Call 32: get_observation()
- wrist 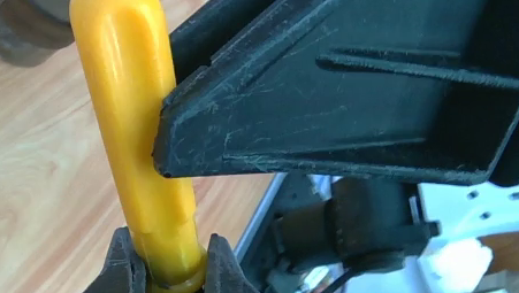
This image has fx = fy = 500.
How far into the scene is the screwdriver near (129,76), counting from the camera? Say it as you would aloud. Nine centimetres.
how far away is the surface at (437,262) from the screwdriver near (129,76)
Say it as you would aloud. Seventy-seven centimetres.
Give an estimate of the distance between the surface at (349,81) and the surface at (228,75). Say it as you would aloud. Three centimetres.
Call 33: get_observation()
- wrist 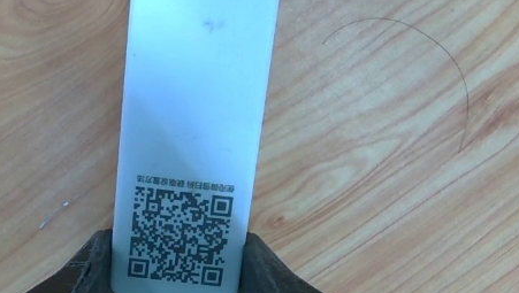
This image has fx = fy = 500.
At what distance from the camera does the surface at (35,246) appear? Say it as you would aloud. Fourteen centimetres.
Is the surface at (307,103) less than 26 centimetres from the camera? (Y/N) Y.
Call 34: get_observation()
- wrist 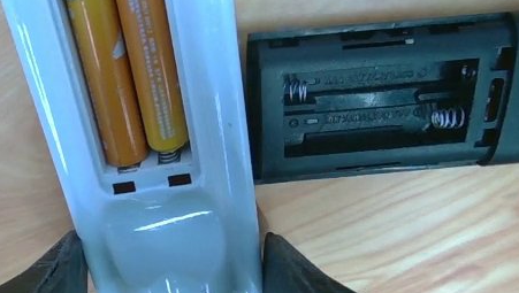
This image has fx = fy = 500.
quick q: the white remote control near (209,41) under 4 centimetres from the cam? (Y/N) N.
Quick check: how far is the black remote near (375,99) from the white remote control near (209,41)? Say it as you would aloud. Five centimetres.
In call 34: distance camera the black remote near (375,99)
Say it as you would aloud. Thirteen centimetres.
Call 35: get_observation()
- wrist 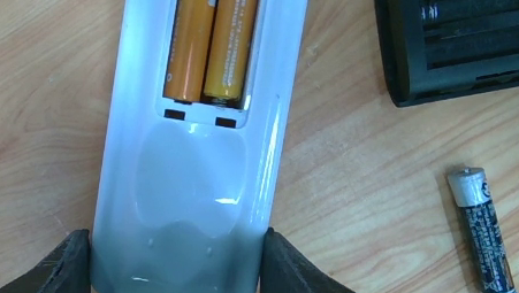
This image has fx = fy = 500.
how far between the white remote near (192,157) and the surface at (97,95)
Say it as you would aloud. Four centimetres.
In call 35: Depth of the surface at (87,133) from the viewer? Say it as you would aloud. Fourteen centimetres.
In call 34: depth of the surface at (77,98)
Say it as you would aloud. Eleven centimetres.
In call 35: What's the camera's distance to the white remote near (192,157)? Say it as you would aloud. Thirteen centimetres.
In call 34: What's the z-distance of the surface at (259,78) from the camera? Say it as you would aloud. Twelve centimetres.
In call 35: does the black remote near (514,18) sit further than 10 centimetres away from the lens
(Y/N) Y.
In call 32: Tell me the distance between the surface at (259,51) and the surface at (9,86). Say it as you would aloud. Twenty-nine centimetres.
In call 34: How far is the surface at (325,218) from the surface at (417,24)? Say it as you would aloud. Six centimetres.
